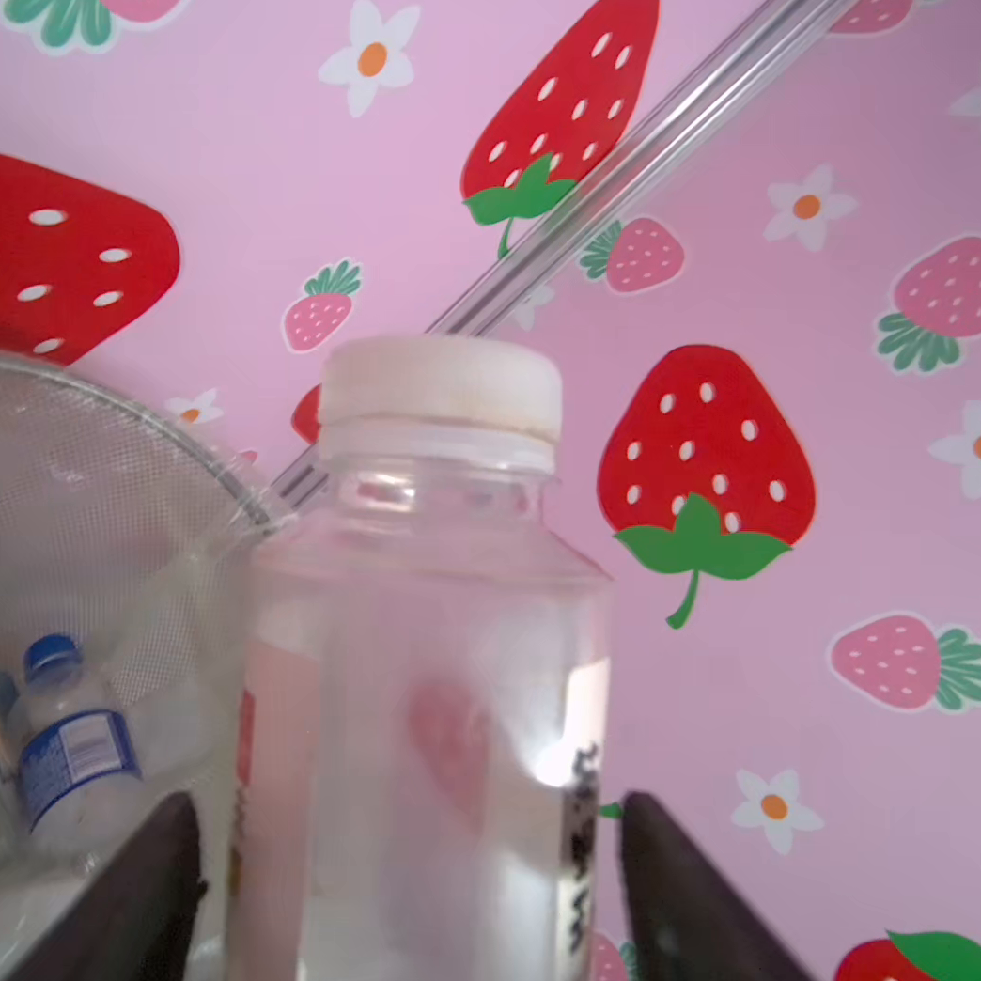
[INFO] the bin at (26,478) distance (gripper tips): 32.3 cm.
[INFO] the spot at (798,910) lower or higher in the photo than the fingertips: Lower.
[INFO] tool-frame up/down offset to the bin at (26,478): Down: 6.9 cm.
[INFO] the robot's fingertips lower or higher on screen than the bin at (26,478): Lower.
